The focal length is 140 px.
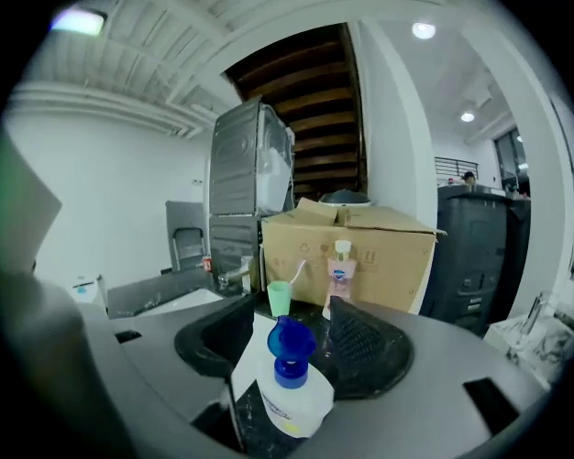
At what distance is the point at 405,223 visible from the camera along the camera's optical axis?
0.320 meters

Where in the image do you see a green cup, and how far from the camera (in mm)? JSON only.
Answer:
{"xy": [280, 297], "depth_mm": 365}

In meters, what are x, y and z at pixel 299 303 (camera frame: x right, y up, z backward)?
(0.042, -0.257, -0.444)

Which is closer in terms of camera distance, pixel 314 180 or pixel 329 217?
pixel 329 217

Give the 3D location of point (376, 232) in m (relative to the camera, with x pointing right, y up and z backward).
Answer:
(0.220, -0.007, -0.306)

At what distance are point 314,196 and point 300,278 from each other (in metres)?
2.147

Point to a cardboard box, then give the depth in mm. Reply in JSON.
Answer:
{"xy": [358, 250], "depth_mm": 332}

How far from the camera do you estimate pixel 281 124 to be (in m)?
1.006

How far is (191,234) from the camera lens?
198.6cm

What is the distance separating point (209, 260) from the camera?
1324mm

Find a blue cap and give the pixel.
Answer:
(290, 345)

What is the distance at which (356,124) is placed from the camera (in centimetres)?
131.3

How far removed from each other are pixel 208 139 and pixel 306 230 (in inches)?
119.56

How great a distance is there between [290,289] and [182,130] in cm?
273.8

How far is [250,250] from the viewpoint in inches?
34.15

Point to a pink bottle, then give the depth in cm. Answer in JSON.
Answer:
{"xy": [340, 272], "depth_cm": 32.3}

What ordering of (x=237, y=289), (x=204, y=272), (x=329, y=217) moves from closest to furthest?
(x=237, y=289), (x=204, y=272), (x=329, y=217)

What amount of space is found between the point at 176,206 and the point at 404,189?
8.402 ft

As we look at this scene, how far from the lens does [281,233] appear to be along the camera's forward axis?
1.461ft

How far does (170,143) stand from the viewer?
1.628m

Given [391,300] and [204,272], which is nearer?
[391,300]
